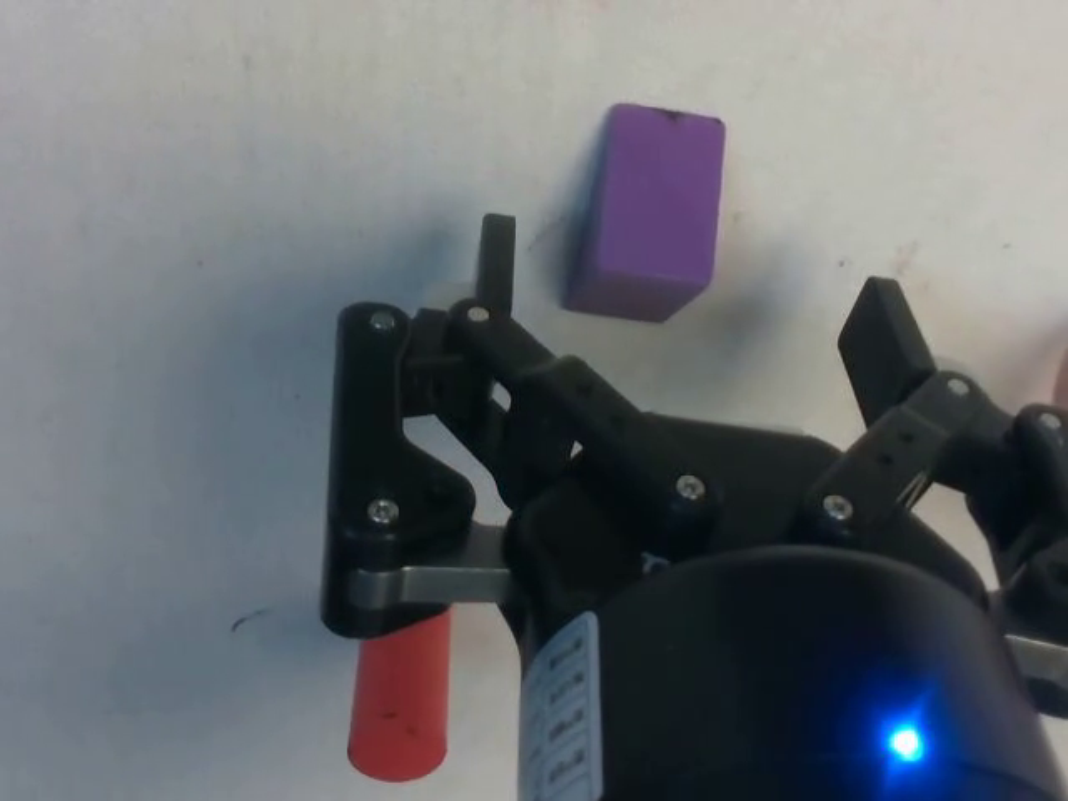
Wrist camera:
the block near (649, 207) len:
56 millimetres
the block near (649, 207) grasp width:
32 millimetres
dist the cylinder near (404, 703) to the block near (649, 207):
155 millimetres
